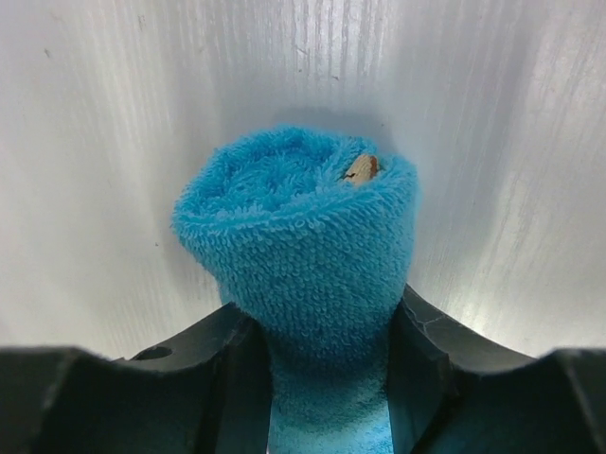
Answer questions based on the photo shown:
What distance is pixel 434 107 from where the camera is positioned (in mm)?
112

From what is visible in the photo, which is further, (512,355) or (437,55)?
(437,55)

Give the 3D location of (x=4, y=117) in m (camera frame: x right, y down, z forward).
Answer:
(-0.119, -0.044, 0.172)

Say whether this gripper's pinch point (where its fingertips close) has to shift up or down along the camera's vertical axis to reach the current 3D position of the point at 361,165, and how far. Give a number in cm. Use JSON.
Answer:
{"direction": "up", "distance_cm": 3.4}

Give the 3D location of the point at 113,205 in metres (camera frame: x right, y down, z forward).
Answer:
(-0.080, -0.009, 0.180)

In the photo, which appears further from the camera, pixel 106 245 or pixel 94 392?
pixel 106 245

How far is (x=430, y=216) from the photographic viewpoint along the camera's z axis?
131 millimetres

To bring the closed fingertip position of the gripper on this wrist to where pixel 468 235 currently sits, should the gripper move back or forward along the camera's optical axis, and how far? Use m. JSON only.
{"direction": "back", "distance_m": 0.019}

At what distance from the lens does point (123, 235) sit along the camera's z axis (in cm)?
18.8

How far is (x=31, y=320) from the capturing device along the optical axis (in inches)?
10.35

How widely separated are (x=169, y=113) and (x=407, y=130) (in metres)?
0.08

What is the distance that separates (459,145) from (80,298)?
8.31 inches

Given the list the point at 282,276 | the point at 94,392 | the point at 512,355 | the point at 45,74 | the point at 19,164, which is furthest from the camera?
the point at 19,164

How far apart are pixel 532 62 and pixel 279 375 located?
0.11m

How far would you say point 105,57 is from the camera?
14.0cm

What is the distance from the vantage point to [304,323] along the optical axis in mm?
103

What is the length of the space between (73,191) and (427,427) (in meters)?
0.17

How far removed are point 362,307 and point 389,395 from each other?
0.03 metres

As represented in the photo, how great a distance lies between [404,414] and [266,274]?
1.77 inches

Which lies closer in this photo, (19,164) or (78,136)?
(78,136)

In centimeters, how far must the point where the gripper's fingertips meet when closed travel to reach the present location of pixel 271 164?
5.1

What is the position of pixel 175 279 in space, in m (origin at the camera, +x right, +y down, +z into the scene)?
(-0.058, 0.024, 0.193)

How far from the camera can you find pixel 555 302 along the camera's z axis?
5.20 inches

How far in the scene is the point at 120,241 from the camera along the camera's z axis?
19.2cm

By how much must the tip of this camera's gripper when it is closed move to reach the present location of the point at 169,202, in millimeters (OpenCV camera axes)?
(-62, -27, 18)

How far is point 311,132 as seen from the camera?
0.396ft

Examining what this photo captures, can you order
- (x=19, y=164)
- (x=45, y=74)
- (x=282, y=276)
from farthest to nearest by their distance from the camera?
(x=19, y=164), (x=45, y=74), (x=282, y=276)
